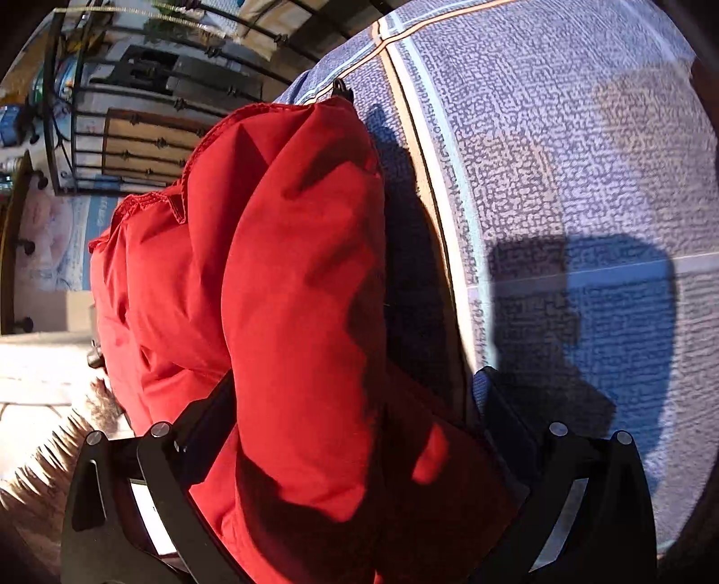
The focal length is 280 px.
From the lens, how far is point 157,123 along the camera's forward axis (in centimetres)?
60.5

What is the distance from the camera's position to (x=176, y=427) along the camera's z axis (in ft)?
0.215

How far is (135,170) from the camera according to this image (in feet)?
2.570

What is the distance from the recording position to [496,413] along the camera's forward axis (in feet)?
0.282

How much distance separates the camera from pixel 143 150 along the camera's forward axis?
26.95 inches

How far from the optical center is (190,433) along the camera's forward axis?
65 millimetres
